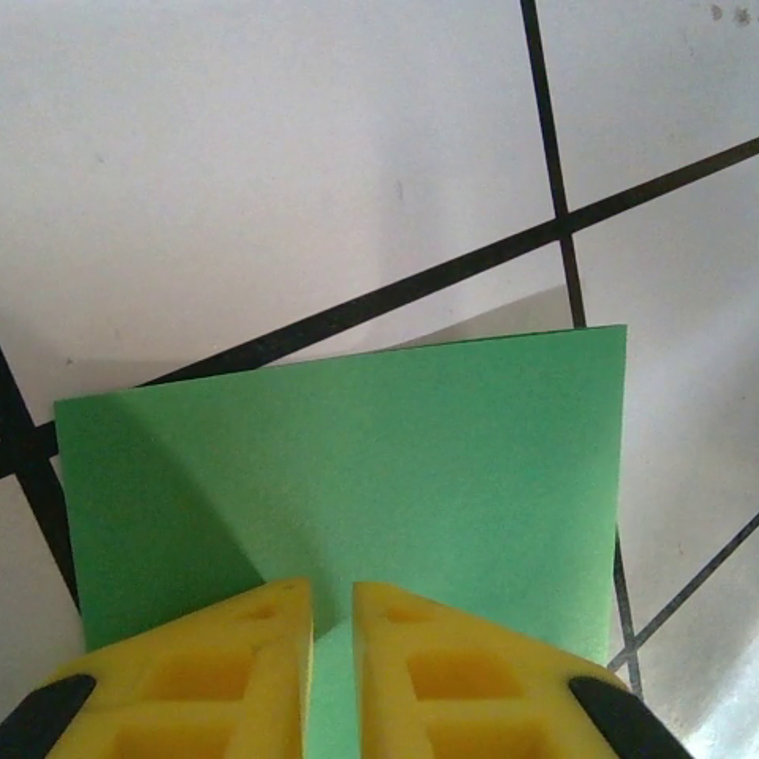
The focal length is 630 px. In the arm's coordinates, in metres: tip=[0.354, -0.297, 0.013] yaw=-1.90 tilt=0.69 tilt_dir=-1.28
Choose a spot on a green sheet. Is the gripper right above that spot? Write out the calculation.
Green sheet: at (446, 473)
Where the gripper would land: (323, 607)
Offset right in the image ≈ 0.024 m
Offset up in the image ≈ 0.018 m
Image right, in the arm's axes = (cos(yaw), sin(yaw)) = (cos(-1.90), sin(-1.90)) = (-0.323, -0.946)
Image up, in the arm's axes = (-sin(yaw), cos(yaw)) = (0.946, -0.323)
Move = offset right × image right + offset up × image up = 0.024 × (-0.323, -0.946) + 0.018 × (0.946, -0.323) = (0.009, -0.029) m
Target = tip + move = (0.354, -0.297) + (0.009, -0.029) = (0.363, -0.326) m
Distance to move = √(0.009² + (-0.029)²) = 0.030 m
Lined up (within 0.02 m)? 0.030 ≥ 0.02, so no
